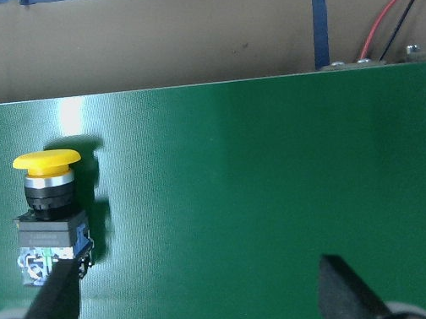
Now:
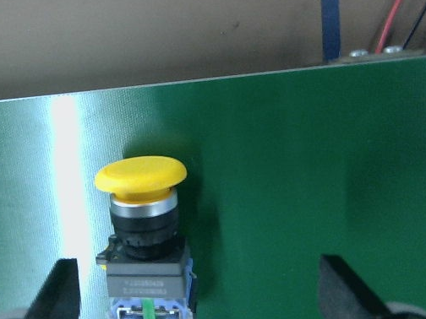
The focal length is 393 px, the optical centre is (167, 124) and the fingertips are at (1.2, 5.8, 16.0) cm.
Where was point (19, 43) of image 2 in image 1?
[70, 58]
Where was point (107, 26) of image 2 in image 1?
[142, 45]
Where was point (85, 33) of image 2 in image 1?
[124, 51]
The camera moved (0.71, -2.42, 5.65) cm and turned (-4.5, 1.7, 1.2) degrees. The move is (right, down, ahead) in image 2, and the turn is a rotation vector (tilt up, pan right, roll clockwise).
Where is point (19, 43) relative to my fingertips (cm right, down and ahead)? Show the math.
Match in image 1: (70, 58)
Lens distortion: small
With the camera's turn undone = (70, 58) rotated by (4.5, -1.7, -1.2) degrees = (54, 27)
Disparity in x = 54 - 19 = 35 px
Pixels from centre = 54 - 167 = -113 px
Depth = (focal length * move right - pixels from centre * move ahead) / disparity = (393 * 0.71 - (-113) * 5.65) / 35 = (279.03 - (-638.45)) / 35 = 917.48 / 35 = 26.2 cm
Right of the camera = (x - centre x) * depth / focal length = (19 - 167) * 26.2 / 393 = -9.9 cm
Down from the camera = (y - centre y) * depth / focal length = (43 - 124) * 26.2 / 393 = -5.4 cm
Offset = (right, down, depth) - fingertips = (-9.9, -5.4, 26.2) - (1.2, 5.8, 16.0) = (-11.1, -11.2, 10.2) cm
Between the fingers? no
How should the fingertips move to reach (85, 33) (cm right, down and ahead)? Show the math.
Match in image 1: (124, 51)
Lens distortion: small
With the camera's turn undone = (124, 51) rotated by (4.5, -1.7, -1.2) degrees = (109, 19)
Disparity in x = 109 - 85 = 24 px
Pixels from centre = 109 - 167 = -58 px
Depth = (focal length * move right - pixels from centre * move ahead) / disparity = (393 * 0.71 - (-58) * 5.65) / 24 = (279.03 - (-327.7)) / 24 = 606.73 / 24 = 25.3 cm
Right of the camera = (x - centre x) * depth / focal length = (85 - 167) * 25.3 / 393 = -5.3 cm
Down from the camera = (y - centre y) * depth / focal length = (33 - 124) * 25.3 / 393 = -5.9 cm
Offset = (right, down, depth) - fingertips = (-5.3, -5.9, 25.3) - (1.2, 5.8, 16.0) = (-6.5, -11.7, 9.3) cm
Between the fingers? no
